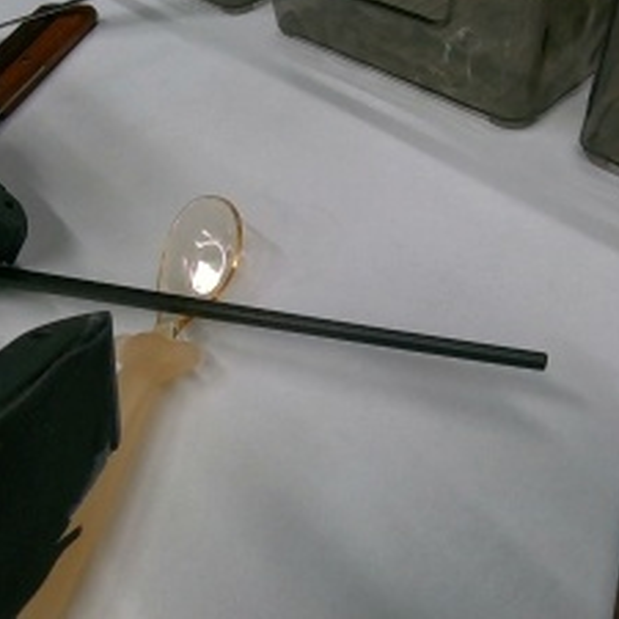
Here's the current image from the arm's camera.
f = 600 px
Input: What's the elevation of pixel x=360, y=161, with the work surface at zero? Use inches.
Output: 0.0 inches
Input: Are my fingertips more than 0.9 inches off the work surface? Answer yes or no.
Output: Yes
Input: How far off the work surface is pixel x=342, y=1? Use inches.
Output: 1.1 inches
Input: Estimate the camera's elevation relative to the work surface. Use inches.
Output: 5.4 inches
